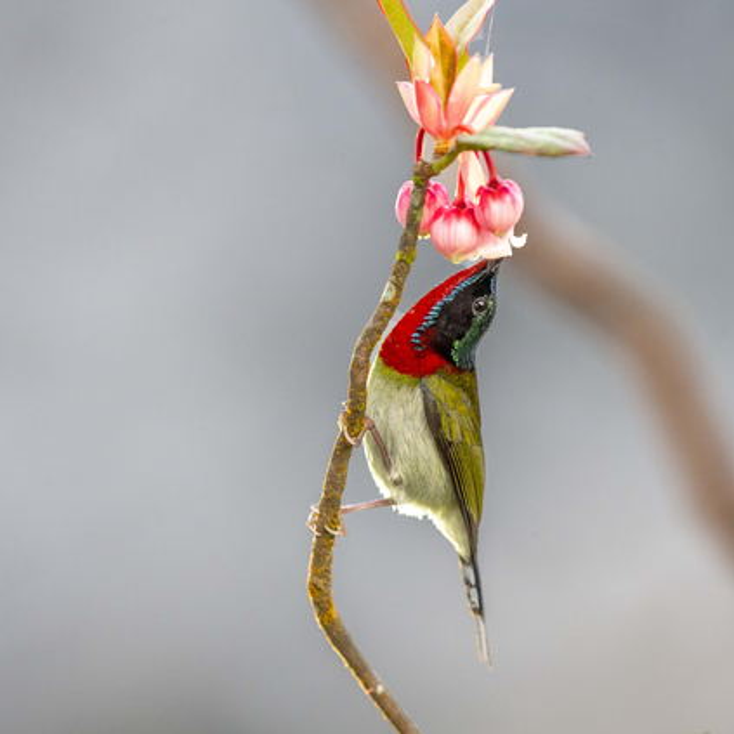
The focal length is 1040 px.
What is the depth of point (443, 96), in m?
0.15
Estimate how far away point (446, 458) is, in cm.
25.1
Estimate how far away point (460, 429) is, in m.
0.25
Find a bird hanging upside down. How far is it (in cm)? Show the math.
Pixel: (436, 417)
Edges: (436, 288), (488, 663)
Apparent size = √((488 - 436)² + (663 - 288)²) = 379 px
Physical size ≈ 9.0 cm
Distance = focal length · physical size / apparent size = 1040 · 9.0 / 379 = 24.7 cm
